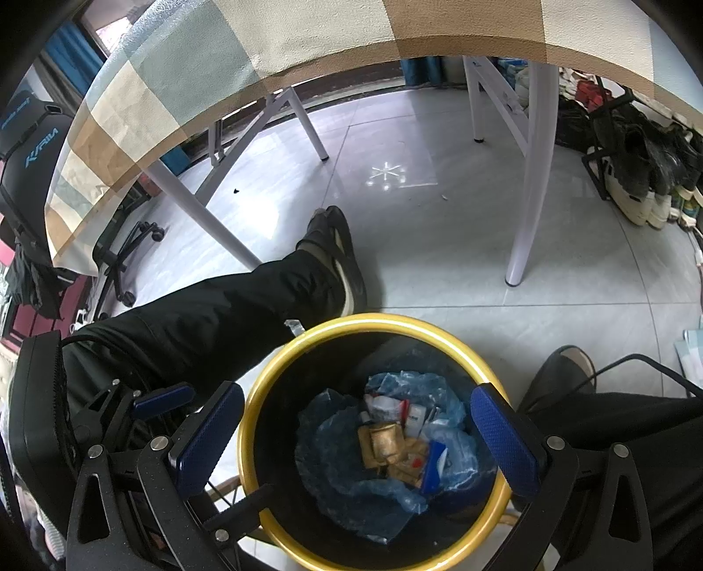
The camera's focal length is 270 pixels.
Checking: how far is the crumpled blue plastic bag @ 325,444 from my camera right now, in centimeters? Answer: Approximately 27.9cm
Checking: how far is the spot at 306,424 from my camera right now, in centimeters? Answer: Approximately 28.3cm
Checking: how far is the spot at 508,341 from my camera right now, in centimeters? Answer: Approximately 40.4cm
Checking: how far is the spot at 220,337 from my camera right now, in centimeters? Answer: Approximately 29.6cm
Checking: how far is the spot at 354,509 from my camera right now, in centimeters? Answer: Approximately 23.8cm
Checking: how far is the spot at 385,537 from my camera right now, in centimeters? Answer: Approximately 19.6cm
